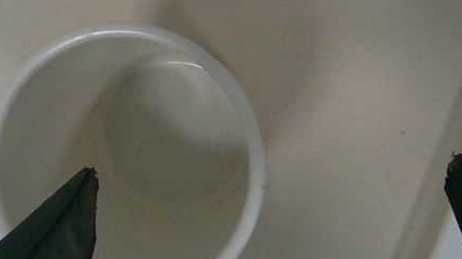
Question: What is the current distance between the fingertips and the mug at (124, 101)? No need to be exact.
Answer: 14cm in a straight line.

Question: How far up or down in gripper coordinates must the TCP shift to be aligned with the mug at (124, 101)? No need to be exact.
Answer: It's 6cm down.

